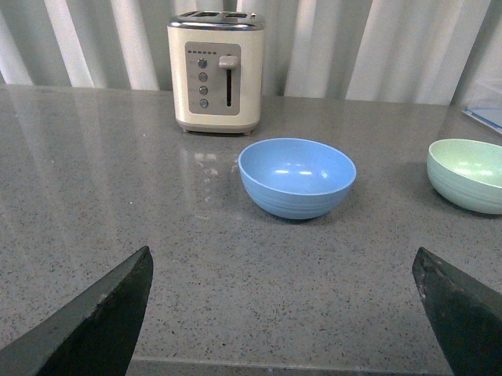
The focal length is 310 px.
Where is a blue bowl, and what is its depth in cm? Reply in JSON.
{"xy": [296, 177], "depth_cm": 42.6}
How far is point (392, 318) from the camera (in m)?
0.255
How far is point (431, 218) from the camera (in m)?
0.373
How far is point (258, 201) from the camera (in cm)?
34.3
